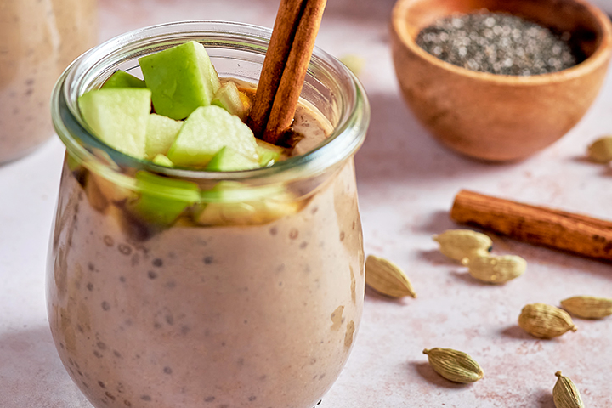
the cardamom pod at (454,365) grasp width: 8 millimeters
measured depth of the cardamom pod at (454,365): 274 millimeters
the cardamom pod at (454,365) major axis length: 16 millimeters
